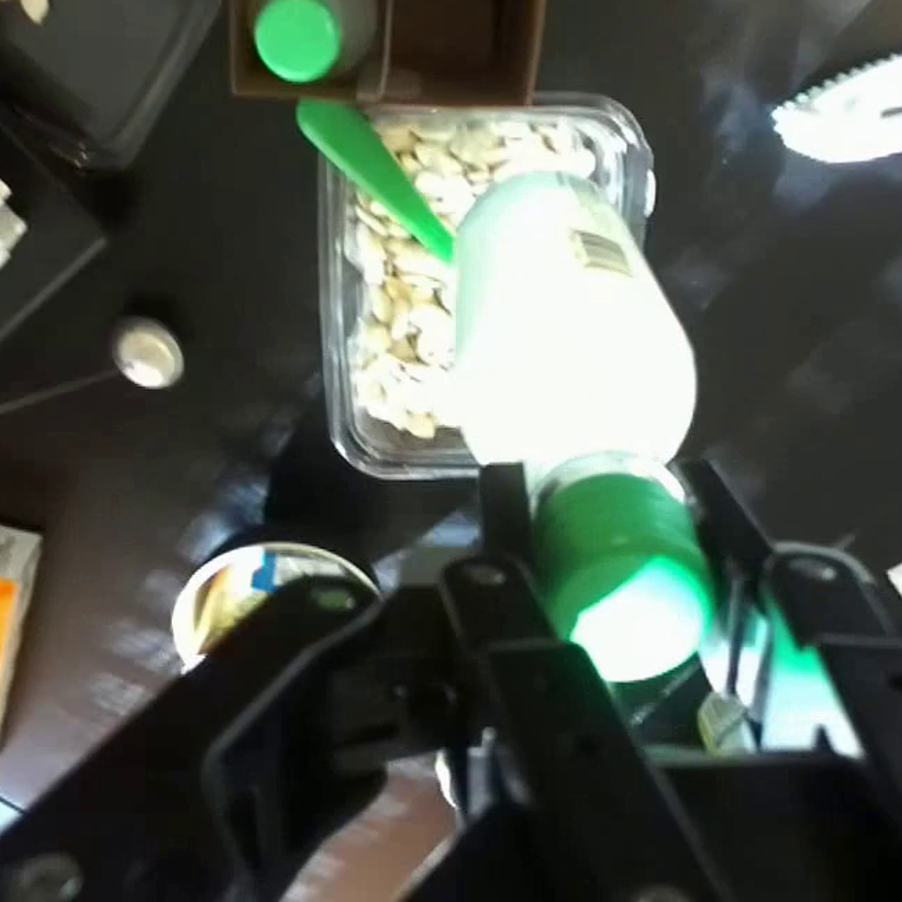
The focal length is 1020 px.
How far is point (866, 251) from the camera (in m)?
0.522
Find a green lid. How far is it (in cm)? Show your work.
Location: (297, 31)
Edge pixels: (254, 37), (341, 37)
Size in the image = 341 - 254 = 87 px
Physical size ≈ 2.7 cm
Depth = focal length × physical size / size in the image = 1020 × 2.7 / 87 = 31.7 cm
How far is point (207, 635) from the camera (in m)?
0.537
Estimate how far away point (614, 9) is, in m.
0.465
